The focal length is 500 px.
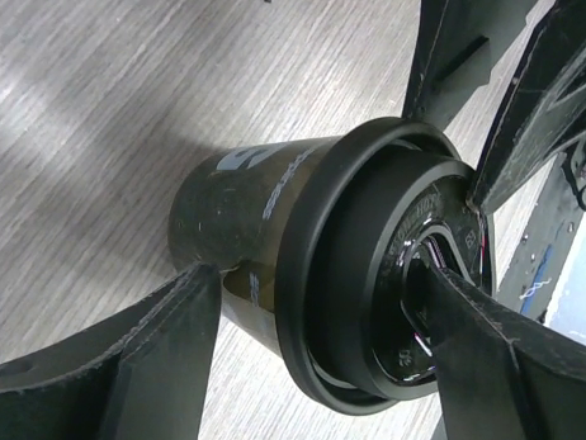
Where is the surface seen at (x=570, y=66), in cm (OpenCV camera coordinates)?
(6.4, -3.6, 11.0)

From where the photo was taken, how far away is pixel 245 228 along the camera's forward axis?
0.148m

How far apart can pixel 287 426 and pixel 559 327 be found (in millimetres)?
385

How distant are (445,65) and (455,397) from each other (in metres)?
0.092

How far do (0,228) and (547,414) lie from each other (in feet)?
0.534

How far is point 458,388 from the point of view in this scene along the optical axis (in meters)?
0.108

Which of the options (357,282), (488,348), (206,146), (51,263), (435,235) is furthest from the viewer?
(206,146)

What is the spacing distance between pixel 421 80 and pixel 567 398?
0.104 m

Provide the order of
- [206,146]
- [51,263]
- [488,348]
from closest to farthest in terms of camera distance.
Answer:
[488,348] < [51,263] < [206,146]

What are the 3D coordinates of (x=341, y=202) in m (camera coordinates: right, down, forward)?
(0.012, -0.004, 0.124)

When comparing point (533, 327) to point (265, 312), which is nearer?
point (533, 327)

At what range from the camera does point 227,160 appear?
18.6 centimetres

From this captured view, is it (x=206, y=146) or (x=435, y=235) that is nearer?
(x=435, y=235)

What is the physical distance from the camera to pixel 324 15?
238 millimetres

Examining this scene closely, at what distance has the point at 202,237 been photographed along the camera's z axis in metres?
0.173

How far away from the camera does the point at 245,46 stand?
212 millimetres

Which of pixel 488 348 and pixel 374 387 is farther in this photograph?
pixel 374 387

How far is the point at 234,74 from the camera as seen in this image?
21.0cm

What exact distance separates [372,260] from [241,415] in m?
0.159

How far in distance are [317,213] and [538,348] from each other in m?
0.057

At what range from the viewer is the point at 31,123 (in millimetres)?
165

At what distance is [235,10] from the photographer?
206mm

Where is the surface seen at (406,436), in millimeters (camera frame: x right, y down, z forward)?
(80, 153, 347)
